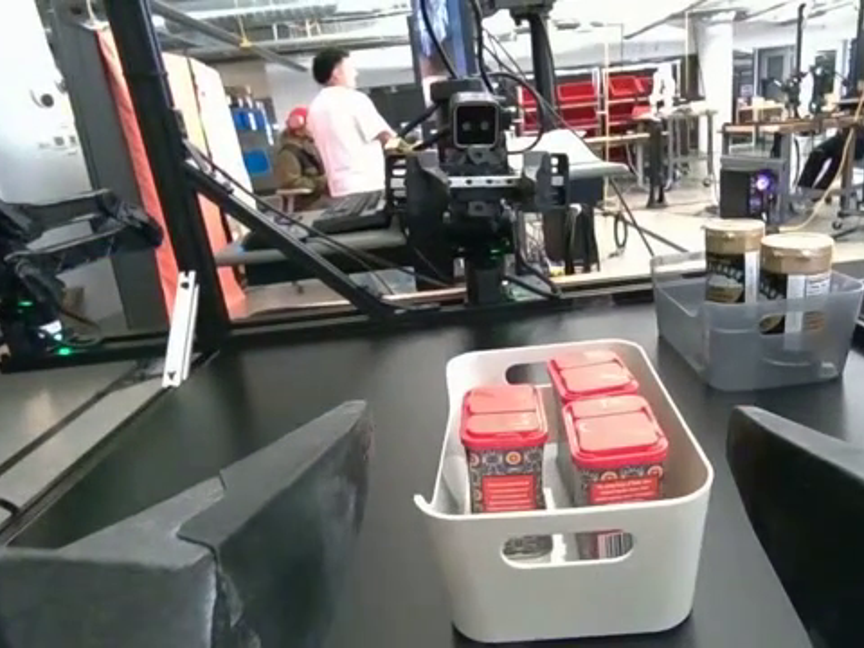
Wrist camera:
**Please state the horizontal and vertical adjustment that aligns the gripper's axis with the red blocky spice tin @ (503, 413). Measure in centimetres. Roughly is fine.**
It's 1 cm to the left and 11 cm down.

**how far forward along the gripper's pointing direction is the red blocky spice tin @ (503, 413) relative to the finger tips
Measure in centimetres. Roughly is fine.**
Roughly 21 cm ahead of the tips.

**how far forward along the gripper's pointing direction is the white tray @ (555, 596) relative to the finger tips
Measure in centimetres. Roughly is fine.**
Roughly 11 cm ahead of the tips.

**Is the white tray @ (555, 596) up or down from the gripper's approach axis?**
In gripper coordinates, pointing straight at the white tray @ (555, 596) requires the gripper to move down.

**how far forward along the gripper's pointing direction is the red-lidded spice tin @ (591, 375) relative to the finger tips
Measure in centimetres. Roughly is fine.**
Roughly 22 cm ahead of the tips.

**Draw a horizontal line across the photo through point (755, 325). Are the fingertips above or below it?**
The fingertips appear below point (755, 325) in the photo.

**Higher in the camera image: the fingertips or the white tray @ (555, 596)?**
The fingertips are higher in the camera image.

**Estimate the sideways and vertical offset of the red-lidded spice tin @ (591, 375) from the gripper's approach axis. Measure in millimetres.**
The sideways and vertical offset from the gripper's axis to the red-lidded spice tin @ (591, 375) is 43 mm to the right and 92 mm down.

